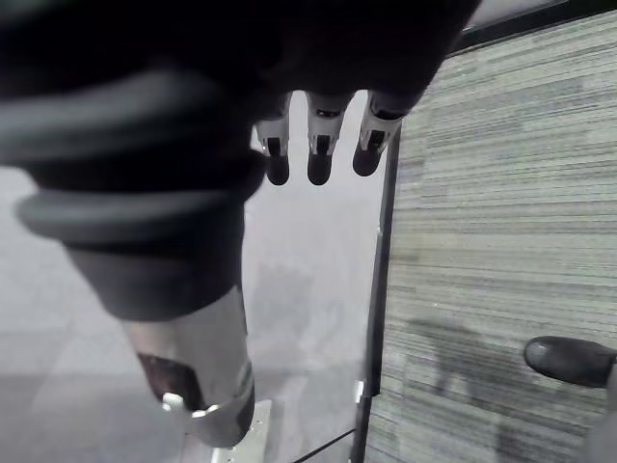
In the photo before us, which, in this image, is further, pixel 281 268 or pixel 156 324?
pixel 281 268

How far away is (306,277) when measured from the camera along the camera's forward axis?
0.459 meters

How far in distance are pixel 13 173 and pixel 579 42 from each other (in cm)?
88.6

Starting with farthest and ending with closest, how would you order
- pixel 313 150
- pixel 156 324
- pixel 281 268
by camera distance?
pixel 281 268 > pixel 313 150 > pixel 156 324

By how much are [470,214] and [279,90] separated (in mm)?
648

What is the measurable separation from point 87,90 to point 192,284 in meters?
0.035

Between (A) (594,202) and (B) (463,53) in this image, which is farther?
(B) (463,53)

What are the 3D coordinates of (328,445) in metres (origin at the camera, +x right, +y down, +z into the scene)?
(0.049, 0.366, 0.524)

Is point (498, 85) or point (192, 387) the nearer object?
point (192, 387)

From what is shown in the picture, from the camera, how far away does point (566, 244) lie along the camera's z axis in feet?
1.641

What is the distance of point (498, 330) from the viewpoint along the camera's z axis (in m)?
0.529

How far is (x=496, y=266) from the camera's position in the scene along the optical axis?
0.554m

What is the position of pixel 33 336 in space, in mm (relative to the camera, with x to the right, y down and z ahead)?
(-194, 68, 208)

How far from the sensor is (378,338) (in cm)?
64.7

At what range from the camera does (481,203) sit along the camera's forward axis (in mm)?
593

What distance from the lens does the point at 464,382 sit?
54.3cm

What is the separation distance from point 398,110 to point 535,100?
0.675 m

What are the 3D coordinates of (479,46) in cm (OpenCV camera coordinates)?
(40.9, -44.8, 66.1)

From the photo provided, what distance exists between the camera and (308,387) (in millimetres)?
470

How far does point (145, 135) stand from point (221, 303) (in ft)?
0.122

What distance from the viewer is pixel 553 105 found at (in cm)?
55.4

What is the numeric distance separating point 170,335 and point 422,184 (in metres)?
0.702

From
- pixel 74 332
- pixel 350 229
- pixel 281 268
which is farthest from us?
pixel 350 229
